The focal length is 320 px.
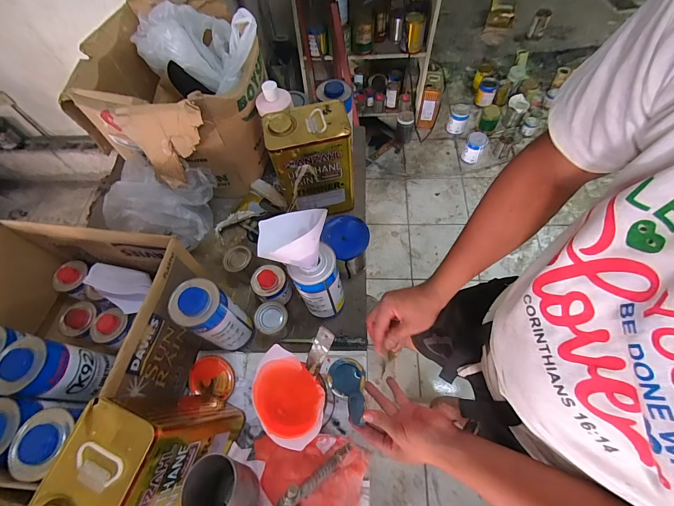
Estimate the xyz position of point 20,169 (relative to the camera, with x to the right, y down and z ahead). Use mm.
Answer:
(-1792, -473, 1790)

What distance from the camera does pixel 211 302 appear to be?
1.708 feet

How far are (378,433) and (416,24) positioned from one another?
1672mm

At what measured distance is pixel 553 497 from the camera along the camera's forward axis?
1.099 ft

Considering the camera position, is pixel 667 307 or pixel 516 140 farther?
pixel 516 140

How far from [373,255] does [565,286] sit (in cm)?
122.3

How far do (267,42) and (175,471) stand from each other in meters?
1.631

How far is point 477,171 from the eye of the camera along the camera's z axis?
5.669 feet

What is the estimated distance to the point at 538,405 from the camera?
334mm

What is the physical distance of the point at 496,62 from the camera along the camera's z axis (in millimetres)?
2130

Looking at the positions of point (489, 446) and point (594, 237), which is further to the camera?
point (489, 446)

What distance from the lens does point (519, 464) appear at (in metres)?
0.373

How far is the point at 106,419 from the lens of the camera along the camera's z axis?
0.379 metres

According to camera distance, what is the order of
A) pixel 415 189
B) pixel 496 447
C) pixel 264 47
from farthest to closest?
pixel 415 189
pixel 264 47
pixel 496 447

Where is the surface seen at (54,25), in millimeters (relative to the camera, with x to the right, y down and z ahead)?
(-1111, -894, 1243)

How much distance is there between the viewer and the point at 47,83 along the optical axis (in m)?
1.467

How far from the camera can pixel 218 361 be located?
60.6 centimetres

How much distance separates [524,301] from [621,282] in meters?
0.099

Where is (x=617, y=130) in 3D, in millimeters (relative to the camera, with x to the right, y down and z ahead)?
(238, -104, 268)

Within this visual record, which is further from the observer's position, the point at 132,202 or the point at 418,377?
the point at 418,377

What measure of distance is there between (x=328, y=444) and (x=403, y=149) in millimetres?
1663

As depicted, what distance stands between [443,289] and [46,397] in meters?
0.640

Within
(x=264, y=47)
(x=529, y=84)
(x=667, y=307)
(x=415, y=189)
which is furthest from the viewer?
(x=529, y=84)
